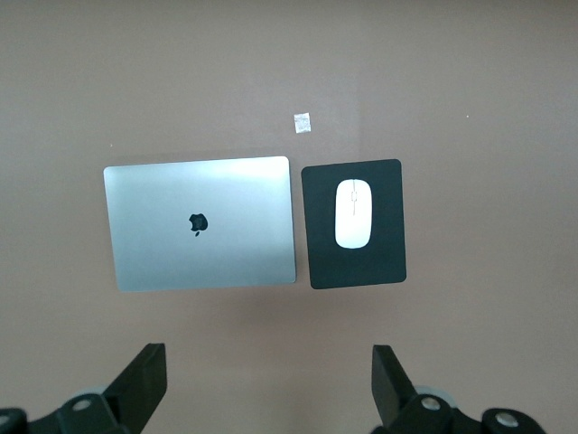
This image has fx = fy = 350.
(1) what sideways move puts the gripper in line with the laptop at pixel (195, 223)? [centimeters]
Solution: Around 14.9 cm to the left.
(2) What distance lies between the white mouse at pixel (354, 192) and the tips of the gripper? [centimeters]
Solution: My estimate: 43.8 cm.
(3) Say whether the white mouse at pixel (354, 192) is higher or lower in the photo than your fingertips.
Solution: In the photo, the white mouse at pixel (354, 192) appears higher than the fingertips.
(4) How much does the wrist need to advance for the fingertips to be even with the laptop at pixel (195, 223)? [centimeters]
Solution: Something like 41.5 cm.
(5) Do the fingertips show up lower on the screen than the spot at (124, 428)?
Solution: No.
